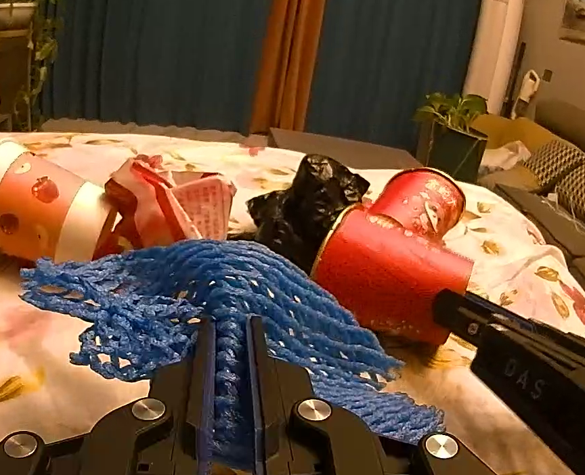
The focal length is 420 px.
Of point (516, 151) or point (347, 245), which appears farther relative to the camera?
point (516, 151)

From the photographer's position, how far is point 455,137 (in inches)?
43.70

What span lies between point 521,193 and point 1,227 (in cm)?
206.7

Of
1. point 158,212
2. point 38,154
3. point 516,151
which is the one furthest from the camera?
point 516,151

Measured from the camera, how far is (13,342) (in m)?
0.165

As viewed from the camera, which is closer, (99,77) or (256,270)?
(256,270)

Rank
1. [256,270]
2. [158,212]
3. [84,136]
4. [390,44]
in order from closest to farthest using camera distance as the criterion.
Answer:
1. [256,270]
2. [158,212]
3. [84,136]
4. [390,44]

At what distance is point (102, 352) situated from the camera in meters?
0.099

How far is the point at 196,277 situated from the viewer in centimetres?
12.8

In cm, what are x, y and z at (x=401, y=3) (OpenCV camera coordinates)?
(87.7, -173.3, 267.9)

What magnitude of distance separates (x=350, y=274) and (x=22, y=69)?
195.7 centimetres

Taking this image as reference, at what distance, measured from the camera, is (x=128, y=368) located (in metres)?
0.100

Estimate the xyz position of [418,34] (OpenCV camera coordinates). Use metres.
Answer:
(1.022, -1.537, 2.813)

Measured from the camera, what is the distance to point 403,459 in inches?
2.82

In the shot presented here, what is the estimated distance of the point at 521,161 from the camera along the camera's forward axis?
2.156 m

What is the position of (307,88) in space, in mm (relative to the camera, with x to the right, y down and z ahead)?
(132, -1088, 2892)

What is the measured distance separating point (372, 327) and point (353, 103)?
9.867 ft

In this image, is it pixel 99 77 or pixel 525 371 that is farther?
pixel 99 77

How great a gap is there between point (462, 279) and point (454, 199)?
12.0 cm

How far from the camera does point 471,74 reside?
9.468 feet

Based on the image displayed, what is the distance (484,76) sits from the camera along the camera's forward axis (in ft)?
9.183

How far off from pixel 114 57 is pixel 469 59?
9.082ft

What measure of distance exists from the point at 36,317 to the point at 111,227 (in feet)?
0.213
